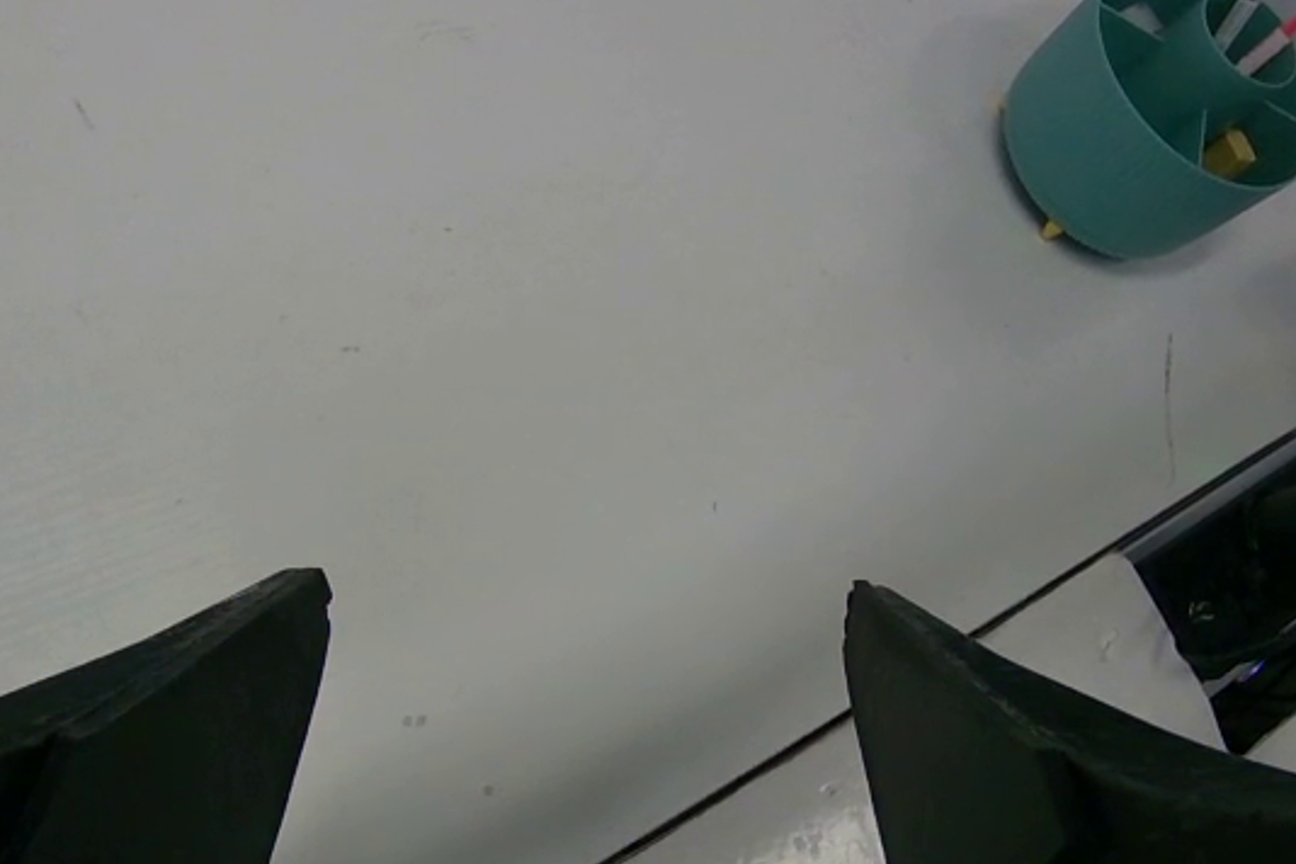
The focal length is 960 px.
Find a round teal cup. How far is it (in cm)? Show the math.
Position in the image: (1117, 105)
Opposite edges: (1061, 23), (1244, 207)
Span in the image = √((1244 - 1061)² + (207 - 23)²) = 260 px
Actual span ≈ 13.8 cm
Depth = focal length · actual span / span in the image = 960 · 13.8 / 260 = 51.0 cm
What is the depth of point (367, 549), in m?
0.389
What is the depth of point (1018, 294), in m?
0.542
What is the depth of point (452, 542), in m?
0.400
